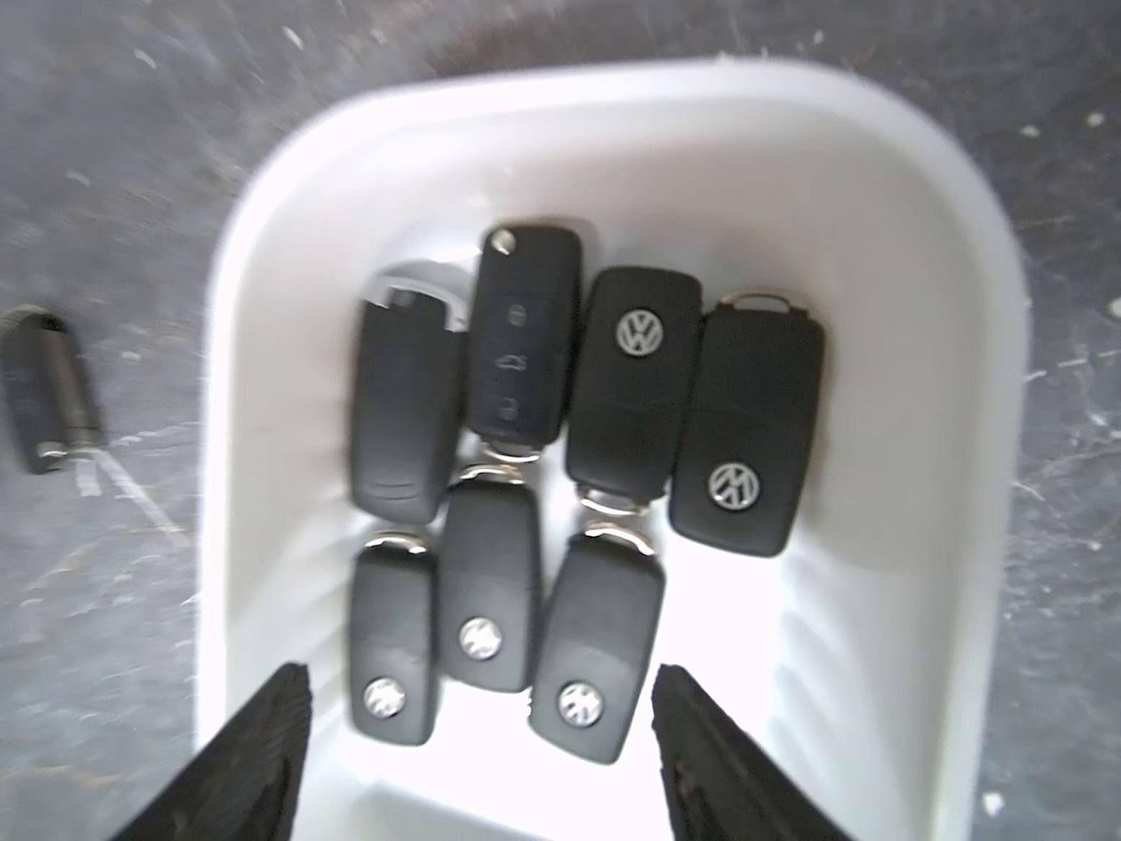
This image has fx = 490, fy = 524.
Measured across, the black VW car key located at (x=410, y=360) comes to 3.7 cm.
